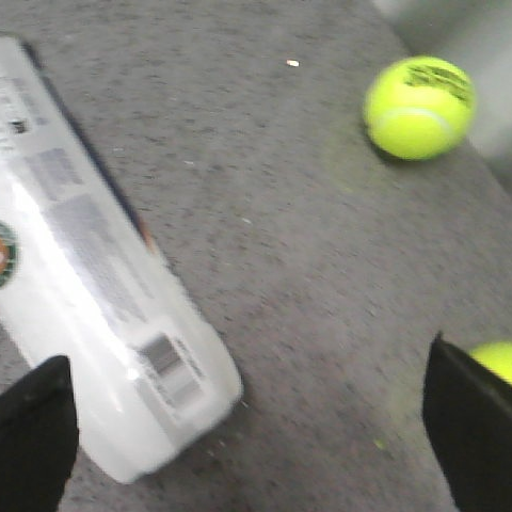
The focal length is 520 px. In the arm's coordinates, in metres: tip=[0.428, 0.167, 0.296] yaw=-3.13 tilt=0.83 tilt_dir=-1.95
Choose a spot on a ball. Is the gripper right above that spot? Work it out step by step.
Ball: at (420, 101)
Spot straight below the gripper: (151, 420)
Offset right in the image ≈ 0.158 m
Offset up in the image ≈ 0.188 m
Image right, in the arm's axes = (cos(yaw), sin(yaw)) = (cos(-3.13), sin(-3.13)) = (-1.000, -0.012)
Image up, in the arm's axes = (-sin(yaw), cos(yaw)) = (0.012, -1.000)
Move = offset right · image right + offset up · image up = 0.158 · (-1.000, -0.012) + 0.188 · (0.012, -1.000) = (-0.156, -0.190) m
Goal = tip + move = (0.428, 0.167) + (-0.156, -0.190) = (0.272, -0.023) m
Length of the move = √((-0.156)² + (-0.190)²) = 0.246 m
Lined up (within 0.02 m)? 0.246 ≥ 0.02, so no
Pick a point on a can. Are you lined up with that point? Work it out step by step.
Can: at (65, 261)
Spot straight below the gripper: (151, 420)
Offset right in the image ≈ -0.038 m
Offset up in the image ≈ 0.060 m
Image right, in the arm's axes = (cos(yaw), sin(yaw)) = (cos(-3.13), sin(-3.13)) = (-1.000, -0.012)
Image up, in the arm's axes = (-sin(yaw), cos(yaw)) = (0.012, -1.000)
Move = offset right · image right + offset up · image up = -0.038 · (-1.000, -0.012) + 0.060 · (0.012, -1.000) = (0.039, -0.060) m
Goal = tip + move = (0.428, 0.167) + (0.039, -0.060) = (0.467, 0.107) m
Length of the move = √(0.039² + (-0.060)²) = 0.072 m
Lined up (within 0.02 m)? 0.072 ≥ 0.02, so no
